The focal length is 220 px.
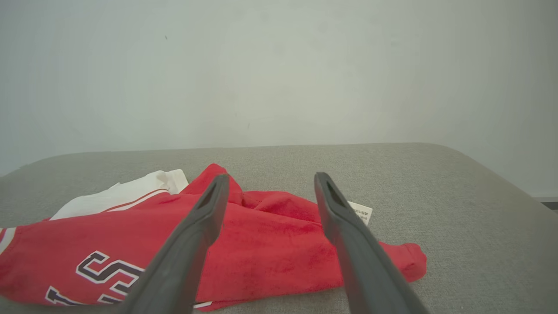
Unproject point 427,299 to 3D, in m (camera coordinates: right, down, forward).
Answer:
(0.127, 0.121, 0.168)

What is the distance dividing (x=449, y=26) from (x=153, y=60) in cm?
75.6

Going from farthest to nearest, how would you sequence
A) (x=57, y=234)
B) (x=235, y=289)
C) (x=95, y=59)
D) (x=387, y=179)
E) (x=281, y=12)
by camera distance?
(x=95, y=59), (x=281, y=12), (x=387, y=179), (x=57, y=234), (x=235, y=289)

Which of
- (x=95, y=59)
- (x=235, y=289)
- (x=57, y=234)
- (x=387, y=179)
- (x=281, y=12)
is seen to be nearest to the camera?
(x=235, y=289)

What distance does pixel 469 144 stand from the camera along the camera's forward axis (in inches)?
24.54

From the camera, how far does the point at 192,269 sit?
66 millimetres

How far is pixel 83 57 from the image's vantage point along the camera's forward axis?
0.598 m

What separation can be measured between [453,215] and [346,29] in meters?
0.478

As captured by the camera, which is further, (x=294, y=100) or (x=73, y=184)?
(x=294, y=100)

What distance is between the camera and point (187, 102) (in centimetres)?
62.9

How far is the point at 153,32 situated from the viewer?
1.855 ft

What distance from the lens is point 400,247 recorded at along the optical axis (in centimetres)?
19.3

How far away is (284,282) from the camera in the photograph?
0.169 meters

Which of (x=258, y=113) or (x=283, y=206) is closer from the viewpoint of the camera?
(x=283, y=206)

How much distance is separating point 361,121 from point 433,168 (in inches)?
11.32

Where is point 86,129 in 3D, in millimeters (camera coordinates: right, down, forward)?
(-624, -90, 681)

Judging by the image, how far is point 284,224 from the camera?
0.685ft

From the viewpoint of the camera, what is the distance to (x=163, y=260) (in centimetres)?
6.2

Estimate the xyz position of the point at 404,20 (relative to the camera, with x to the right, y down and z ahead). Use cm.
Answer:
(30.1, -32.5, 52.2)

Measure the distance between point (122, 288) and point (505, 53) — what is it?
878 millimetres

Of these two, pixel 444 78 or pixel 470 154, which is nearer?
pixel 444 78

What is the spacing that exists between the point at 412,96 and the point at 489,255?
0.489 meters

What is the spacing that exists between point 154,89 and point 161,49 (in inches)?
4.38
